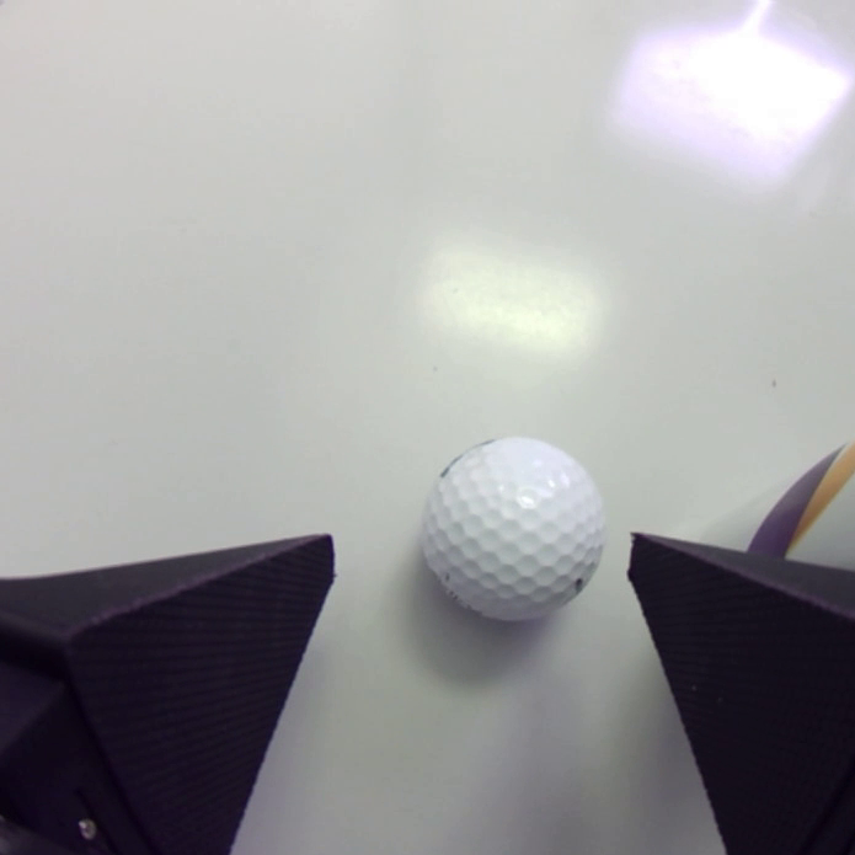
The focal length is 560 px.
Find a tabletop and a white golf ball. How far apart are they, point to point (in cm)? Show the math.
Tabletop: pixel (207, 309), depth ≈ 16.4 cm
White golf ball: pixel (513, 528), depth ≈ 10.4 cm
Gap across the image ≈ 10.8 cm
Depth gap = 16.4 - 10.4 = 6.0 cm
Straight-line distance = √(gap across the image² + depth gap²) = √(10.8² + 6.0²) = 12.4 cm
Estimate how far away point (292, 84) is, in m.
0.206
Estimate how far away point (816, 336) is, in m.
0.194
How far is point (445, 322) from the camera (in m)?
0.173
